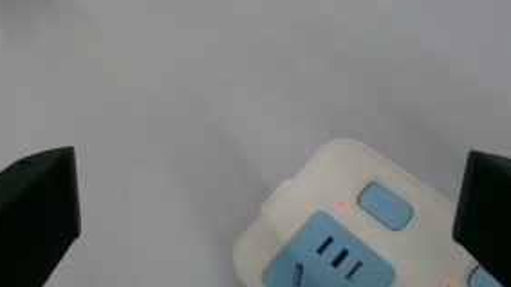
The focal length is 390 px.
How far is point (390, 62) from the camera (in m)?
0.199
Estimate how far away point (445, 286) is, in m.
0.126
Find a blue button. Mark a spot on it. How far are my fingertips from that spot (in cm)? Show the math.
Where the fingertips would meet: at (256, 152), depth ≈ 11.2 cm
Blue button: at (381, 203), depth ≈ 14.2 cm
Forward = object depth − fingertip depth = 14.2 − 11.2 = 3.0 cm
Right of the fingertips ≈ 4.8 cm
Down from the fingertips ≈ 2.0 cm
Total distance = √(forward² + right² + down²) = √(3.0² + 4.8² + 2.0²) = 6.0 cm
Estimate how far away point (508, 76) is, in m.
0.181
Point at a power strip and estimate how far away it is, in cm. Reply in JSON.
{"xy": [351, 260], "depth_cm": 13.6}
